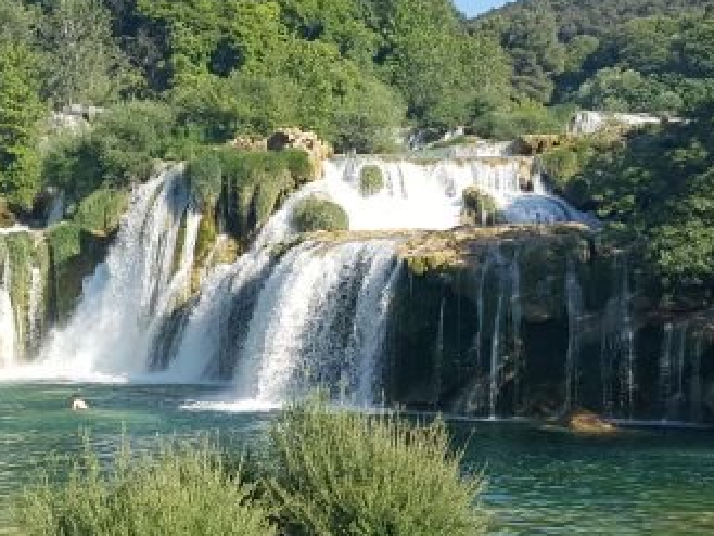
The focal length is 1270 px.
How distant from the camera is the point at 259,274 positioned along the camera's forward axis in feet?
105

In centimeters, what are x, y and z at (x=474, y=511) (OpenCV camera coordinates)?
(130, 279, 1503)

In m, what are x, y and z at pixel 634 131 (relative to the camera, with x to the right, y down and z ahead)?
(7.02, -3.53, 34.90)

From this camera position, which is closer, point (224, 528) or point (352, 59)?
point (224, 528)

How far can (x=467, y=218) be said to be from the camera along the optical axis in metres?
37.3

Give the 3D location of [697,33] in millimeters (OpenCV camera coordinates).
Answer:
(18115, -12728, 74077)

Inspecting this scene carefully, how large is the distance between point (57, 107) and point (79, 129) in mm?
7419

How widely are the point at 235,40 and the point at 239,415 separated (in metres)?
45.7

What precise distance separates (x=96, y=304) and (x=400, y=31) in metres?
42.7

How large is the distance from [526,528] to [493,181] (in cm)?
2430

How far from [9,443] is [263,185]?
57.4 ft

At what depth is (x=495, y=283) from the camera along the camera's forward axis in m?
27.6

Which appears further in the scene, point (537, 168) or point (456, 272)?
point (537, 168)

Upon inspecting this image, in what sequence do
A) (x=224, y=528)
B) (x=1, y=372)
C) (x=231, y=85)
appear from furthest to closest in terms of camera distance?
1. (x=231, y=85)
2. (x=1, y=372)
3. (x=224, y=528)

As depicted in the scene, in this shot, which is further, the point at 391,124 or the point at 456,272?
the point at 391,124

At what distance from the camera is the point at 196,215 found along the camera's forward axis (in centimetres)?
3763

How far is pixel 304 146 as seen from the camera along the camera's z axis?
4023cm

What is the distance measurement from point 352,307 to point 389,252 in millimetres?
1455

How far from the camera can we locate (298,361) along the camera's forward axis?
29.2m

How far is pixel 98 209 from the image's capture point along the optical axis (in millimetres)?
39880

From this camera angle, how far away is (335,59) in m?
68.1

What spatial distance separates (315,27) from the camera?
240 ft

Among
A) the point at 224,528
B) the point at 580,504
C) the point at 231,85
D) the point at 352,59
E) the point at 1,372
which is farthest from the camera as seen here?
the point at 352,59
